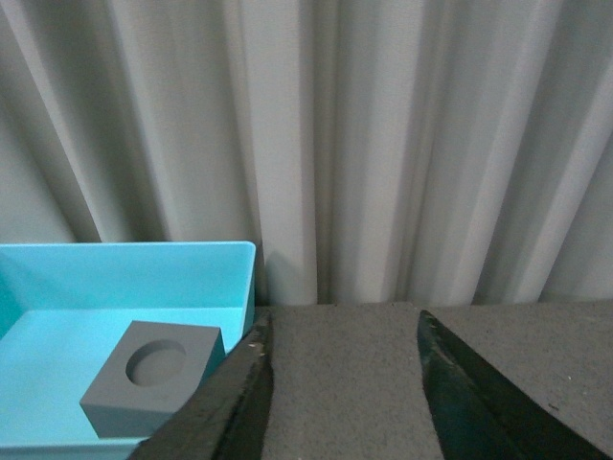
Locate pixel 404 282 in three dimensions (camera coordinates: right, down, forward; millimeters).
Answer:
(140, 68, 546)

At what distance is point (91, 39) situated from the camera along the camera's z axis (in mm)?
372

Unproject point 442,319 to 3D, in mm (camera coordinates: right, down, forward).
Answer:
(178, 111, 498)

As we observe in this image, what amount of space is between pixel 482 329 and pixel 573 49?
12.81 inches

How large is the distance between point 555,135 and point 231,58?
361 mm

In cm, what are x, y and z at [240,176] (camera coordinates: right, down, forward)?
(-7.9, -6.9, 45.6)

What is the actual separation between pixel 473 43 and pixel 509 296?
0.342m

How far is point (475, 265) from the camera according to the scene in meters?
0.493

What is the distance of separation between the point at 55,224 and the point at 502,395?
1.666 feet

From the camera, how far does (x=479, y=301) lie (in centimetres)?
56.1

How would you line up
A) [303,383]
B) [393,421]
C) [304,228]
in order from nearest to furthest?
1. [393,421]
2. [303,383]
3. [304,228]

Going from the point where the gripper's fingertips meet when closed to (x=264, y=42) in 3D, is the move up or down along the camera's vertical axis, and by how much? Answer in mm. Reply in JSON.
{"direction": "up", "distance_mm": 198}

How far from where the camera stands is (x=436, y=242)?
1.682 feet

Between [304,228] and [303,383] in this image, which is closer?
[303,383]

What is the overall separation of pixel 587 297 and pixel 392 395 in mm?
352

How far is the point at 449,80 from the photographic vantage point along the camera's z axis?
41.0cm

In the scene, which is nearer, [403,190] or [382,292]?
[403,190]

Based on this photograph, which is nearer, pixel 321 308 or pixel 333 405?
pixel 333 405

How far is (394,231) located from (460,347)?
0.393 m

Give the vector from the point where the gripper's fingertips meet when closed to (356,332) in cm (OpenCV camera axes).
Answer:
(5.4, 10.0, 37.8)

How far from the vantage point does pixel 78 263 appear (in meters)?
0.467

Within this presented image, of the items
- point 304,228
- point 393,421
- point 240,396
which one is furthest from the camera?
point 304,228

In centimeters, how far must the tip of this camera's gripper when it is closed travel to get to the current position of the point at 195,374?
26.2

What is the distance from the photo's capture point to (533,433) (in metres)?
0.061

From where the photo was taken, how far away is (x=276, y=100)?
37.4 centimetres

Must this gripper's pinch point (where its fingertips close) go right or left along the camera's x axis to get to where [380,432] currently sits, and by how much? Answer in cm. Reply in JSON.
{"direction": "right", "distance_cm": 6.3}

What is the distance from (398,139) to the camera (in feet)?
1.313
